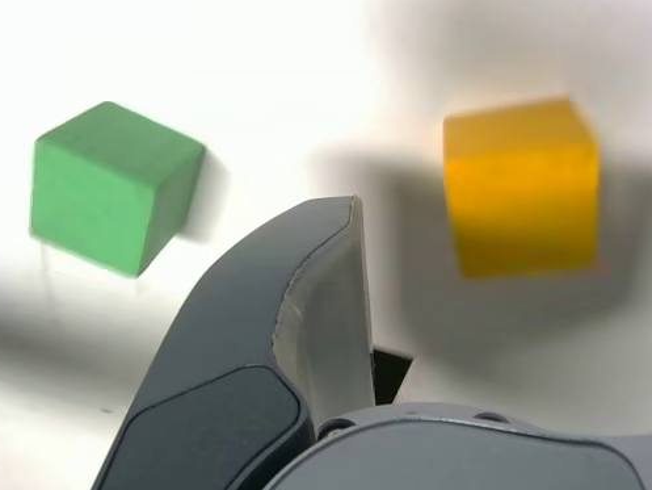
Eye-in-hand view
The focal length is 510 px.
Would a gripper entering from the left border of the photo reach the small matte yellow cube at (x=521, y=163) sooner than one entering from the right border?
no
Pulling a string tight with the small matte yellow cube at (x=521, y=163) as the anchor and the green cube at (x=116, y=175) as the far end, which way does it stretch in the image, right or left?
left
